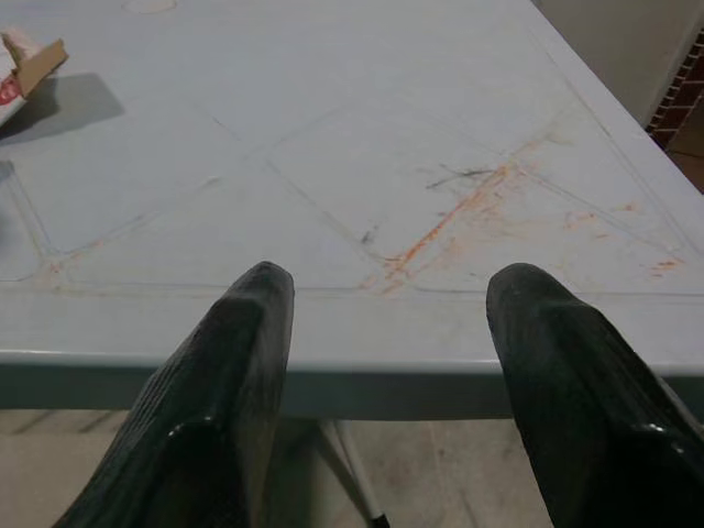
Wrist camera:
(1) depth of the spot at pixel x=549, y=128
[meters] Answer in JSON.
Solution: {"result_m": 0.278}
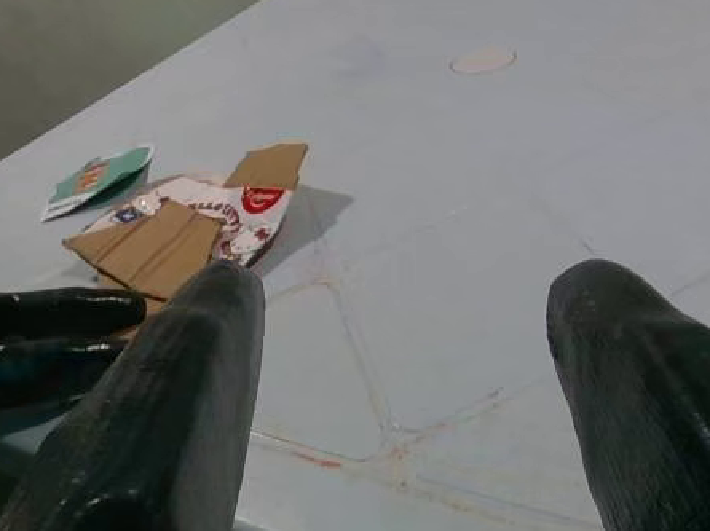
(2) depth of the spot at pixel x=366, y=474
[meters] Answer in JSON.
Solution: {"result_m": 0.216}
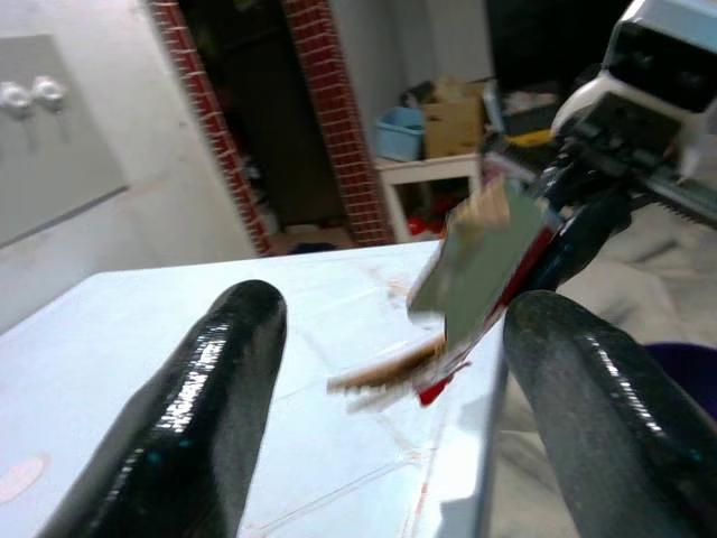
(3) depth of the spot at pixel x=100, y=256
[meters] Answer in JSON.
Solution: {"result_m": 0.887}
